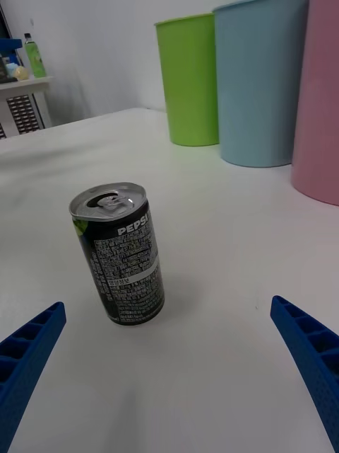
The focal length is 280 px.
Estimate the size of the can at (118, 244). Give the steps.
True span ≈ 11.3 cm
Opposite edges: (103, 184), (138, 324)
Span in pixels = sqrt((138 - 103)^2 + (324 - 184)^2) = 144 px
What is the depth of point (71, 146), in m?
0.697
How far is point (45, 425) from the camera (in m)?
0.169
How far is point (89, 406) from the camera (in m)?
0.175
